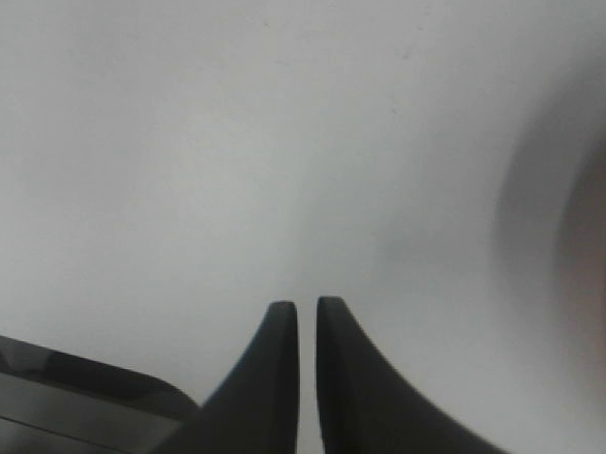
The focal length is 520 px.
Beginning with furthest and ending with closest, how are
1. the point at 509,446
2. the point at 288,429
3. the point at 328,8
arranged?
the point at 509,446, the point at 328,8, the point at 288,429

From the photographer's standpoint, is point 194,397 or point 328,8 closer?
point 328,8

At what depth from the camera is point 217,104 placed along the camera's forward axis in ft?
0.675

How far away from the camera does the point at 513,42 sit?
7.79 inches

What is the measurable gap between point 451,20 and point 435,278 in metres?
0.102

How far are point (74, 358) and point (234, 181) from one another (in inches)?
4.11

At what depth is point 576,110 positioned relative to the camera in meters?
0.201

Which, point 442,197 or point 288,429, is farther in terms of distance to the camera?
point 442,197

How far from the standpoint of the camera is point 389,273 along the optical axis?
0.216 metres

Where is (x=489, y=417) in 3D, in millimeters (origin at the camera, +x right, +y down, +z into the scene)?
(78, 80, 225)

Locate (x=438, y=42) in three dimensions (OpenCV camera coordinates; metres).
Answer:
(0.053, -0.071, 0.199)

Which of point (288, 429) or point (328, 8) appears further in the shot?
point (328, 8)

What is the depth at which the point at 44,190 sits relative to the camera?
21.4cm

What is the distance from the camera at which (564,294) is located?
0.214 metres

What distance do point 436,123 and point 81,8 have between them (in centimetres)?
14.8

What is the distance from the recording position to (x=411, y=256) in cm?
21.4

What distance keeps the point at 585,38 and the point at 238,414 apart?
0.639 feet

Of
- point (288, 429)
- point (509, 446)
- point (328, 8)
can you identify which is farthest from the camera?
point (509, 446)

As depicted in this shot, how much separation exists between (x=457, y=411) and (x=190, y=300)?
12.2 centimetres

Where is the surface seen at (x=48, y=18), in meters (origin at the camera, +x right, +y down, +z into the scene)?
(-0.101, -0.083, 0.202)

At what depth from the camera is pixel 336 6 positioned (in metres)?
0.198

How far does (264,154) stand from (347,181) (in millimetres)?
36

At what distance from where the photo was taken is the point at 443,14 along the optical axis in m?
0.197
